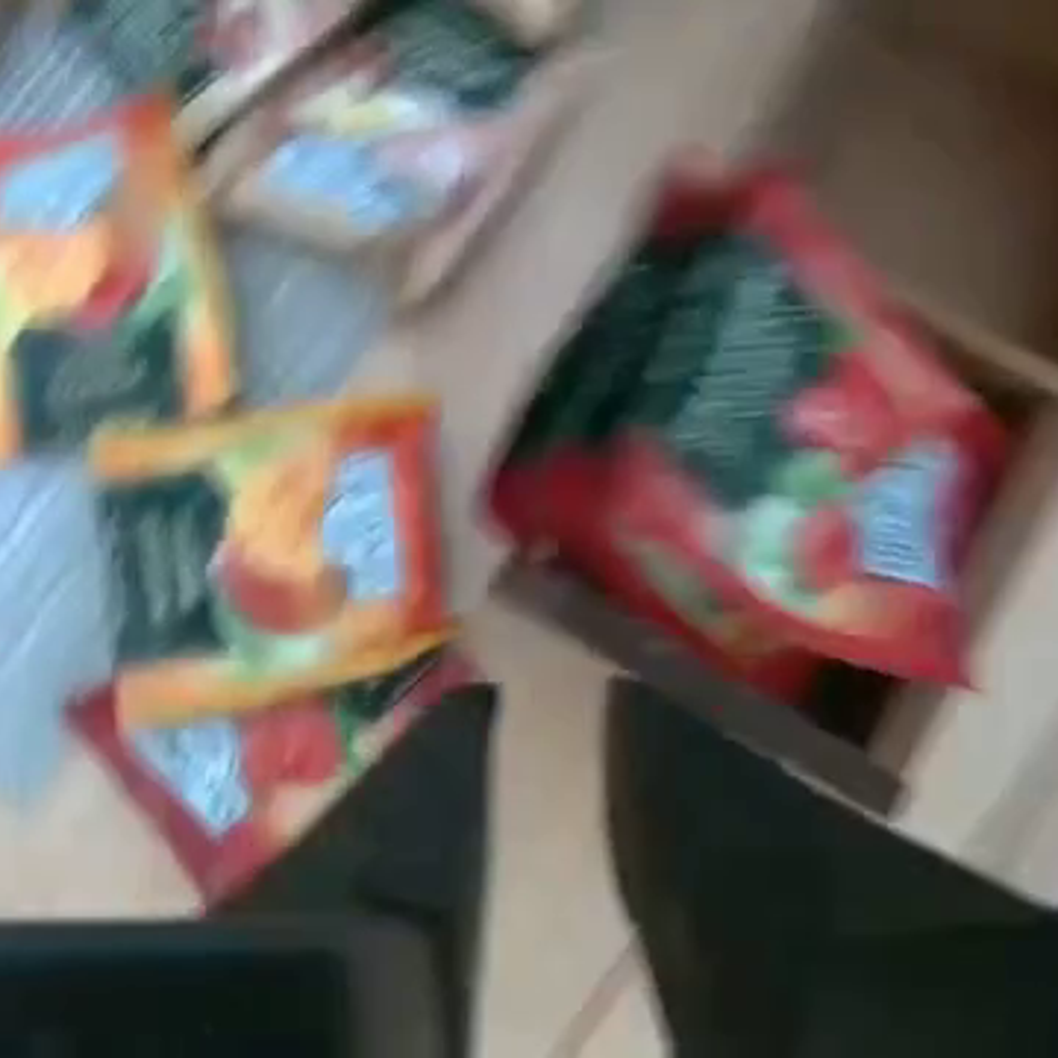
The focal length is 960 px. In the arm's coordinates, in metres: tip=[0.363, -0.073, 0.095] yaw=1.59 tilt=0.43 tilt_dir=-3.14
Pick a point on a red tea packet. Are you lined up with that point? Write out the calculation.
Red tea packet: at (759, 456)
Where the gripper would land: (492, 664)
Offset right in the picture ≈ 0.038 m
Offset up in the picture ≈ 0.035 m
Picture right, in the arm's axes = (cos(yaw), sin(yaw)) = (cos(1.59), sin(1.59)) = (-0.019, 1.000)
Picture up, in the arm's axes = (-sin(yaw), cos(yaw)) = (-1.000, -0.019)
Move = offset right · picture right + offset up · picture up = 0.038 · (-0.019, 1.000) + 0.035 · (-1.000, -0.019) = (-0.036, 0.037) m
New position = tip + move = (0.363, -0.073) + (-0.036, 0.037) = (0.327, -0.036) m
Length of the move = √((-0.036)² + 0.037²) = 0.052 m
Lined up (within 0.02 m)? 0.052 ≥ 0.02, so no
